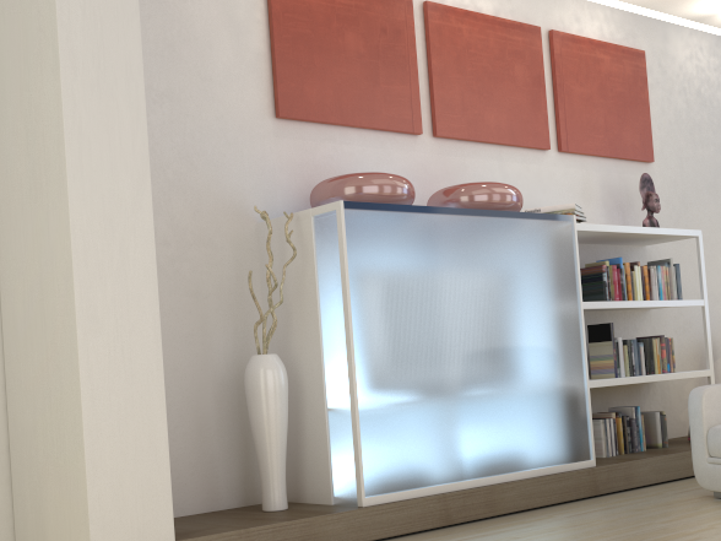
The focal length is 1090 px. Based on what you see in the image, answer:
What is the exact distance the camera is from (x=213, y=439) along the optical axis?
519 centimetres

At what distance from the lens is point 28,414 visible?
4.41 m

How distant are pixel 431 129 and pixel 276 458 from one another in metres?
2.33

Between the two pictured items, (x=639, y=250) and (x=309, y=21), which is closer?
(x=309, y=21)

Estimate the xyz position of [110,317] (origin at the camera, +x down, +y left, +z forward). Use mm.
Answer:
(179, 950, 4159)

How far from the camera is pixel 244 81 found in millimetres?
5570

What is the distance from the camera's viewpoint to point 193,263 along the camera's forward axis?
5244 millimetres

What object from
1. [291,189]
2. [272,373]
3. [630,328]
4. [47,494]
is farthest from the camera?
[630,328]

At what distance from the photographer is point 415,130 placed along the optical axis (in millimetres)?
6235

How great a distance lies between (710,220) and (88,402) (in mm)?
5527

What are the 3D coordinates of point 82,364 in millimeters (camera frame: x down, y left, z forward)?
(353, 1035, 4058)

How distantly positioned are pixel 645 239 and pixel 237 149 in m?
3.04

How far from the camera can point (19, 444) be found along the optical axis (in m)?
4.49

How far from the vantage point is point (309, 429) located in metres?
5.16

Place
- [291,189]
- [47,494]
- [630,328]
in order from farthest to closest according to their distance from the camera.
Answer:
1. [630,328]
2. [291,189]
3. [47,494]

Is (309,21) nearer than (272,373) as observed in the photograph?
No

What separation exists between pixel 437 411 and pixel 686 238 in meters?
2.89

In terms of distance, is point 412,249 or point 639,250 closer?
point 412,249

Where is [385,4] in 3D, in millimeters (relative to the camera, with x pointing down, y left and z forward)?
(-1490, -143, 6209)

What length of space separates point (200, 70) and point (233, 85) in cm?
19

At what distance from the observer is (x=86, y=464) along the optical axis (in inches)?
158

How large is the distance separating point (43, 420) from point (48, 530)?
0.44m

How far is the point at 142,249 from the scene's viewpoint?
428 centimetres
